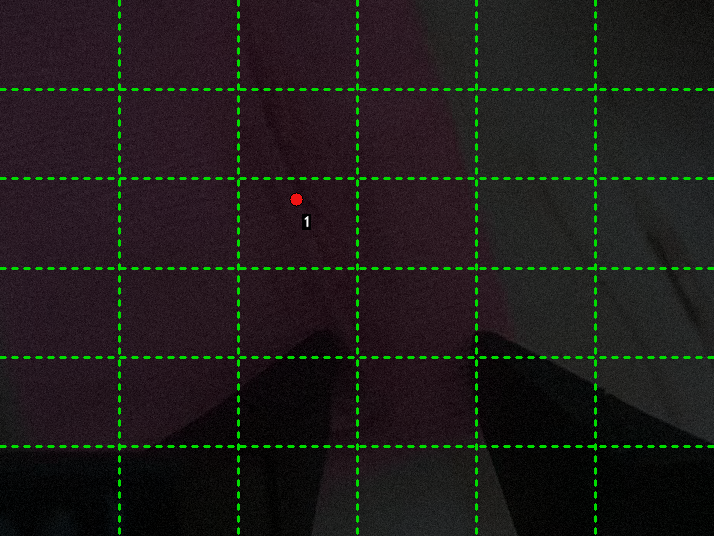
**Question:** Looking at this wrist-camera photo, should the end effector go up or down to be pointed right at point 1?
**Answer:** up

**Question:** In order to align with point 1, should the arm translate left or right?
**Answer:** left

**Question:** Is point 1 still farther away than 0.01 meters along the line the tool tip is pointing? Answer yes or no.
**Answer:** yes

